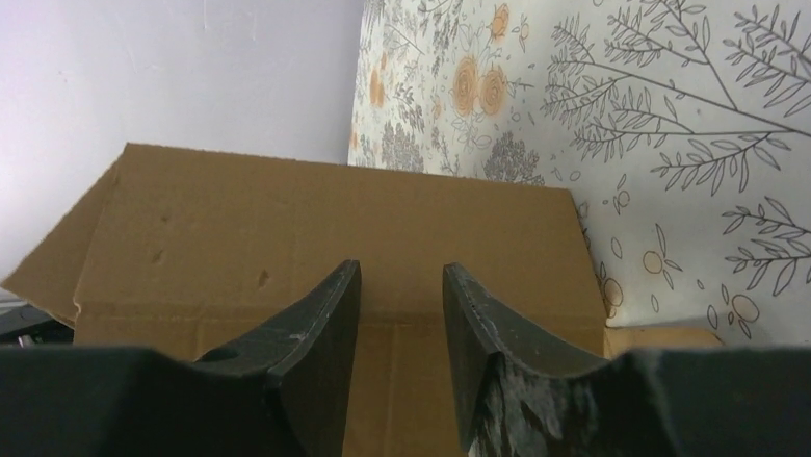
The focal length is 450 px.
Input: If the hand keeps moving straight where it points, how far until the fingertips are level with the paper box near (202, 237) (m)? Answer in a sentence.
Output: Measured along the approach axis, the fingertips are short of the paper box near (202, 237) by 0.010 meters.
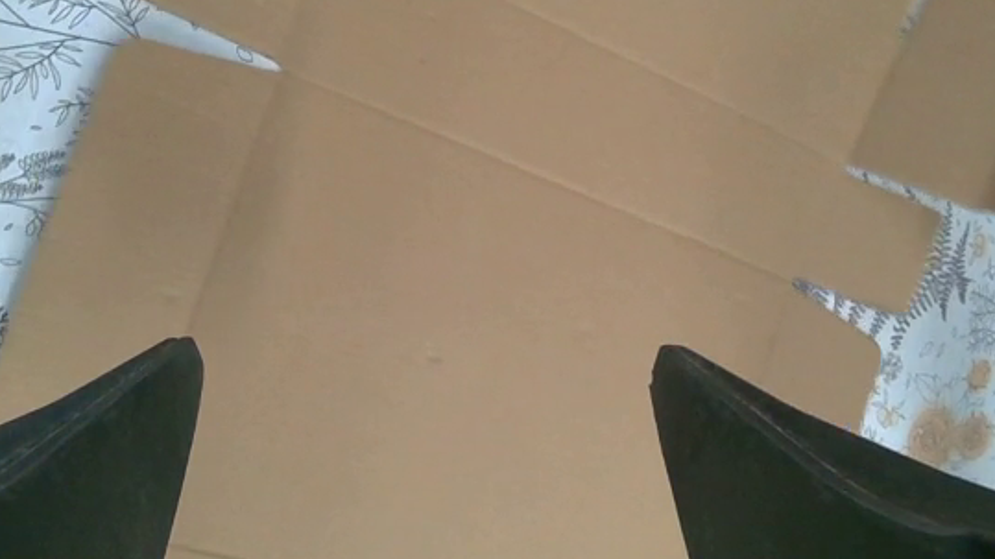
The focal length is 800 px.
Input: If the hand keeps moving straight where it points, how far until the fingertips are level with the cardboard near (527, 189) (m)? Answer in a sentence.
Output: Measured along the approach axis, the fingertips are short of the cardboard near (527, 189) by 0.156 meters.
